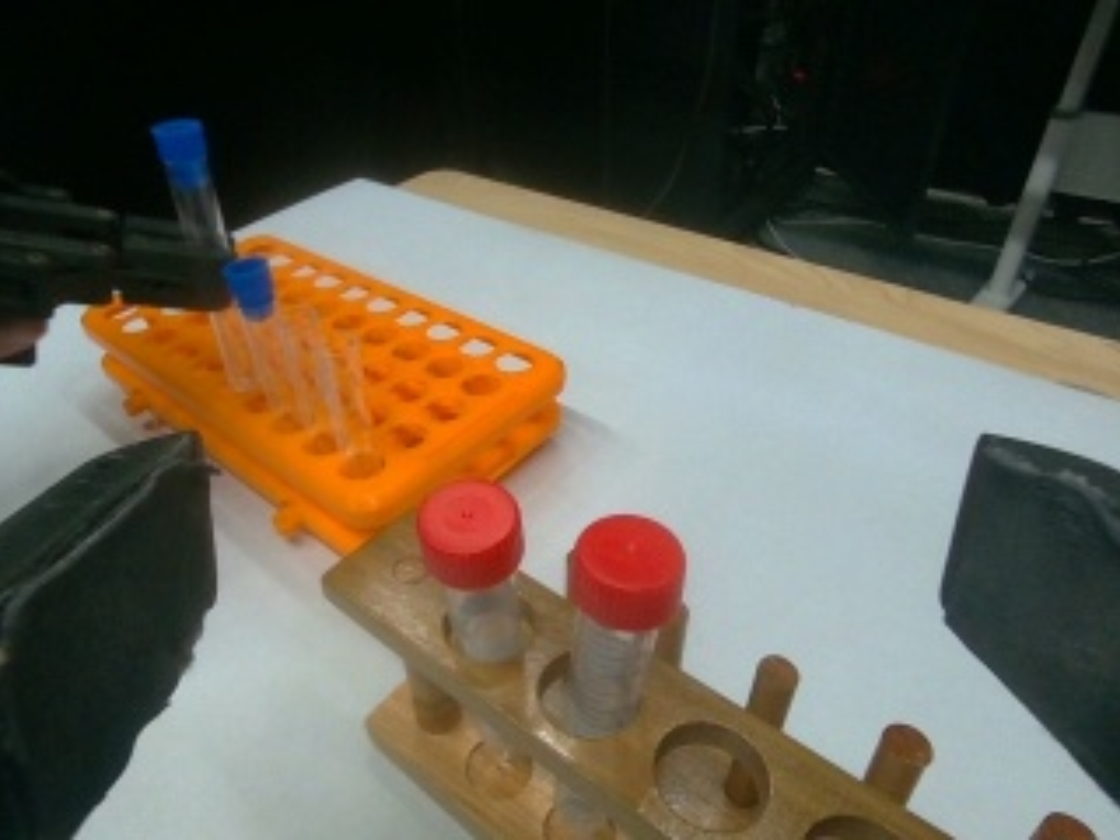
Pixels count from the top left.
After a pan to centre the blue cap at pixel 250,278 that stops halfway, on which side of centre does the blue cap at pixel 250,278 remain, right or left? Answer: Left.
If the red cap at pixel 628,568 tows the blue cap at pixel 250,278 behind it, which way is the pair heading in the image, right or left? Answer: Right.
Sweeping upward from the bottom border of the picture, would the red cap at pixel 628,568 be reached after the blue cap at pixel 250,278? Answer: No.
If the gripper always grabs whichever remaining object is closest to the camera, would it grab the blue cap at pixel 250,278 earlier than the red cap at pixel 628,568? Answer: No.
